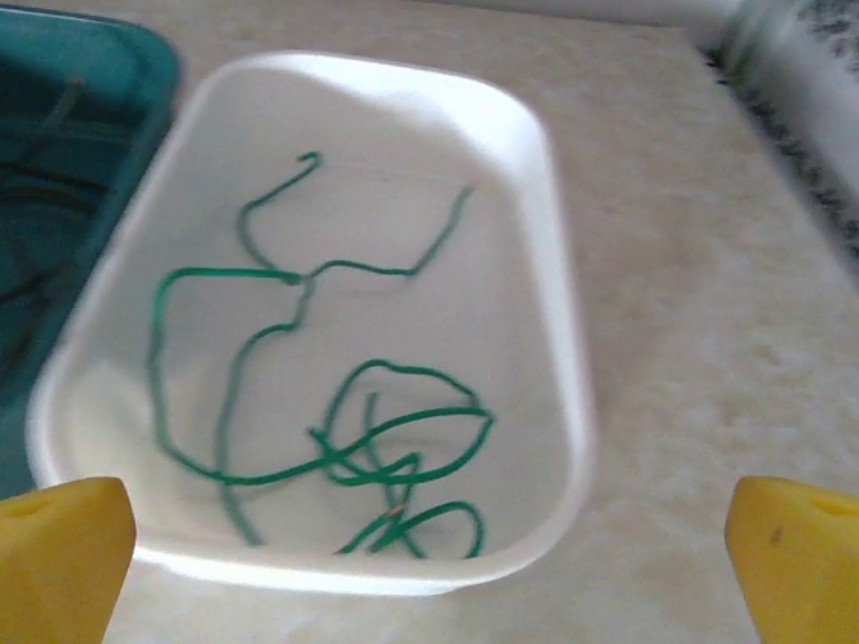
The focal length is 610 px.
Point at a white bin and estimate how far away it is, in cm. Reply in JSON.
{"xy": [564, 290], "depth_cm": 22.7}
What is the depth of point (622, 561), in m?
0.224
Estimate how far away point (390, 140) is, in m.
0.342
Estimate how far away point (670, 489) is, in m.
0.246
